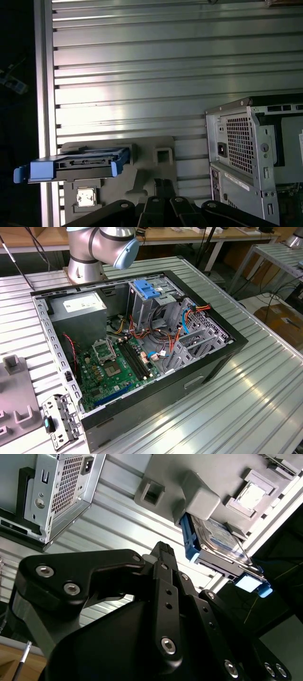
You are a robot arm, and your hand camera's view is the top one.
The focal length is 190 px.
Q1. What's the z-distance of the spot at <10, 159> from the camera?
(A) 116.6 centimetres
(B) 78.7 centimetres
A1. (A)

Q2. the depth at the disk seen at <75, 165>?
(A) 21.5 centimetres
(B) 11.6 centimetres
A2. (A)

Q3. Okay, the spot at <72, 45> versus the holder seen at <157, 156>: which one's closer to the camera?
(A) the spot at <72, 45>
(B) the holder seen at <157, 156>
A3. (B)

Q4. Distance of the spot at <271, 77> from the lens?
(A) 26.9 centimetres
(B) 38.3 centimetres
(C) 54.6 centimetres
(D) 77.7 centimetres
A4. (B)

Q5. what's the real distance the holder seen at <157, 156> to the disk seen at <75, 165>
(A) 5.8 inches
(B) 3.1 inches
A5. (A)

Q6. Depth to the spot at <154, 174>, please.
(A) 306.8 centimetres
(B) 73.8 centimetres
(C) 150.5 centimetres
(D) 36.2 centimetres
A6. (D)

